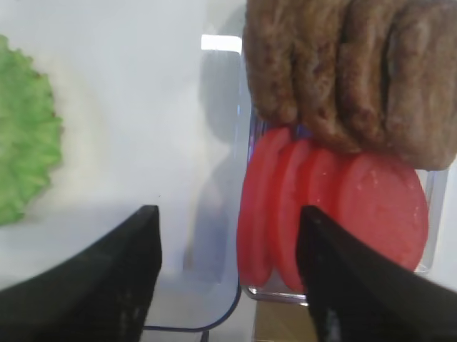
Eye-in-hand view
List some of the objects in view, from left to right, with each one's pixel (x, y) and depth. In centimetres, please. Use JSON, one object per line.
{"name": "green lettuce leaf", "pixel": [31, 131], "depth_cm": 20.3}
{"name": "clear plastic tray", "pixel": [152, 97], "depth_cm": 22.1}
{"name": "red tomato slice", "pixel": [255, 266], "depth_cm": 15.9}
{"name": "brown burger patty", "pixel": [268, 34], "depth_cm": 14.2}
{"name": "red tomato slice", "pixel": [284, 213], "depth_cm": 16.3}
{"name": "brown burger patty", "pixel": [319, 23], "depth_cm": 15.5}
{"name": "red tomato slice", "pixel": [320, 174], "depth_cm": 18.0}
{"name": "brown burger patty", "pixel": [362, 72], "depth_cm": 15.6}
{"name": "red tomato slice", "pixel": [381, 201], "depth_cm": 19.8}
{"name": "brown burger patty", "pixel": [421, 122], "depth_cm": 16.0}
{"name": "clear plastic tray", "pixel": [434, 184], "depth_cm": 22.5}

